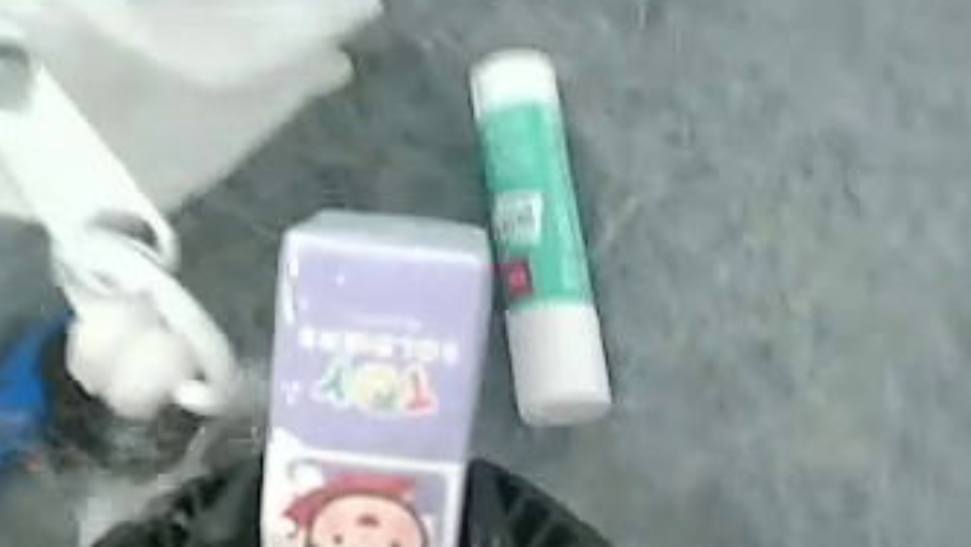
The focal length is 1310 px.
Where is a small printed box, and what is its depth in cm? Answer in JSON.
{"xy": [381, 352], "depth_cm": 11.8}
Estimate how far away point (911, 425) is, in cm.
29.7
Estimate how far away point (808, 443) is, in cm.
29.2
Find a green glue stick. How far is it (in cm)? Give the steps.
Location: (536, 270)
Endpoints: (504, 50), (568, 422)
Apparent span = sqrt((568 - 504)**2 + (422 - 50)**2) = 377 px
True span ~ 8.7 cm
Depth = focal length * true span / apparent span = 1310 * 8.7 / 377 = 30.2 cm
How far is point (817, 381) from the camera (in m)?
0.30
